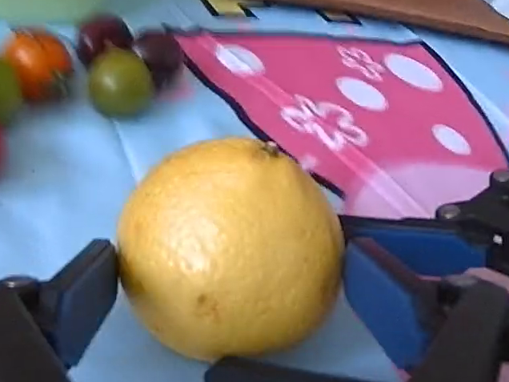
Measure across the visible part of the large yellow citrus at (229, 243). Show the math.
Actual size ≈ 5.5 cm
Endpoints: (212, 139), (248, 356)
Apparent size = √((248 − 212)² + (356 − 139)²) = 220 px
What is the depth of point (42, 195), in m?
0.20
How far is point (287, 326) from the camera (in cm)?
13.7
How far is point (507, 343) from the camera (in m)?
0.09
